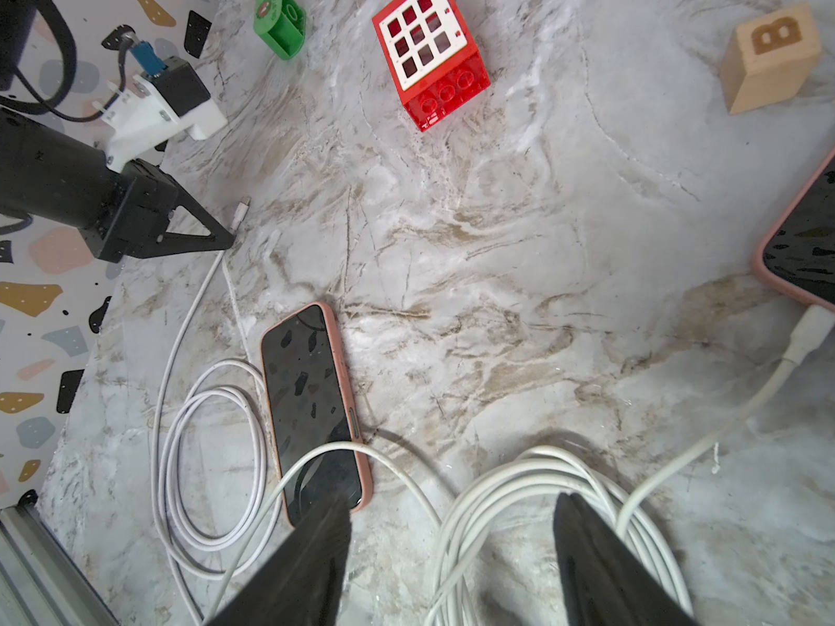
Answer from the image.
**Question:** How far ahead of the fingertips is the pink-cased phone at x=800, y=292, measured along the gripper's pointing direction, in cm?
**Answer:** Approximately 9.2 cm

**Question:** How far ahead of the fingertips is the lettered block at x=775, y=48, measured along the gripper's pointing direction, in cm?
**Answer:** Approximately 14.6 cm

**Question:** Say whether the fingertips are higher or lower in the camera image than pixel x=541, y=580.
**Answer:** Higher

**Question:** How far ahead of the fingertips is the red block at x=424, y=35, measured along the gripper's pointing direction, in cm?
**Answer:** Approximately 25.5 cm

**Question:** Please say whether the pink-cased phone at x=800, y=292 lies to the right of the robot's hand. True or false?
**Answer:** True

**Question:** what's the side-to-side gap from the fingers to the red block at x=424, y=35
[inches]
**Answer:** 1.0 in to the left

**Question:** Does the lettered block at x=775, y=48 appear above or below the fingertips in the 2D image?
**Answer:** Above

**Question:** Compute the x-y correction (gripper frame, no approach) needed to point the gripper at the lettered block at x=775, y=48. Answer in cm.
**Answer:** 15.7 cm to the right and 11.8 cm up

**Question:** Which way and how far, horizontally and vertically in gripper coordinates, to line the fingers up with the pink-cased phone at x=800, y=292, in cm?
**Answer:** 16.4 cm to the right and 2.1 cm up

